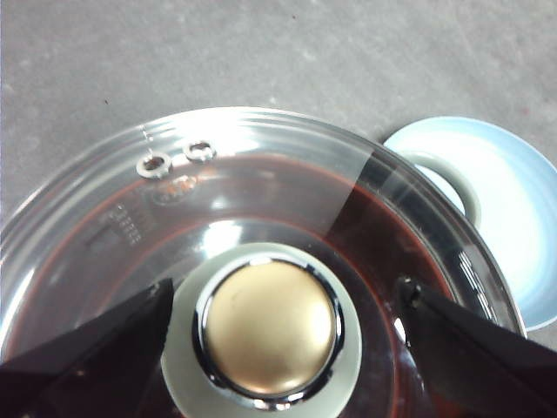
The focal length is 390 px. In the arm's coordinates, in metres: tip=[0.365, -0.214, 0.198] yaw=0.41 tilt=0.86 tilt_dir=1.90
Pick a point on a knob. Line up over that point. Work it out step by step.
Knob: at (271, 326)
Going straight down, the gripper lands at: (284, 289)
Error right in the image ≈ -0.005 m
Error up in the image ≈ -0.014 m
Image right, in the arm's axes = (cos(yaw), sin(yaw)) = (cos(0.41), sin(0.41)) = (0.917, 0.399)
Image up, in the arm's axes = (-sin(yaw), cos(yaw)) = (-0.399, 0.917)
Move = error right · image right + error up · image up = -0.005 · (0.917, 0.399) + (-0.014) · (-0.399, 0.917) = (0.001, -0.015) m
Target = tip + move = (0.365, -0.214) + (0.001, -0.015) = (0.366, -0.229) m
Length of the move = √(0.001² + (-0.015)²) = 0.015 m
Lined up before the move (within 0.02 m)? 0.015 < 0.02, so yes
